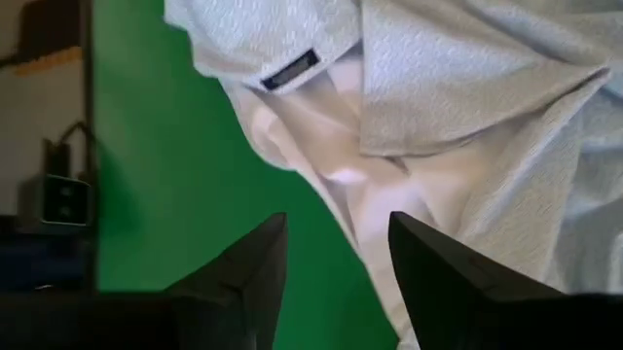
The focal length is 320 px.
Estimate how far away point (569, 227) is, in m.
0.203
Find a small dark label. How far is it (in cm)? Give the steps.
Position in the image: (290, 67)
Edge pixels: (266, 87), (316, 55)
Size in pixels = √((316 − 266)² + (87 − 55)²) = 59 px
True size ≈ 5.0 cm
Depth = focal length × true size ÷ size in pixels = 320 × 5.0 ÷ 59 = 27.1 cm
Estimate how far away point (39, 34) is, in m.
0.387
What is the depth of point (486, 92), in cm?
23.4
